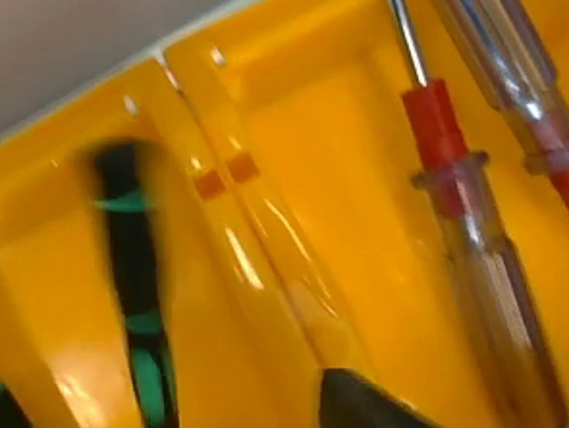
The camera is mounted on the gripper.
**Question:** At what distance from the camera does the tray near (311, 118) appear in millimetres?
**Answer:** About 267 mm.

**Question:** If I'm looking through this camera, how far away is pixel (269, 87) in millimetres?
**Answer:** About 253 mm.

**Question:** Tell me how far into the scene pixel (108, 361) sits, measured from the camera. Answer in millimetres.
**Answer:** About 257 mm.

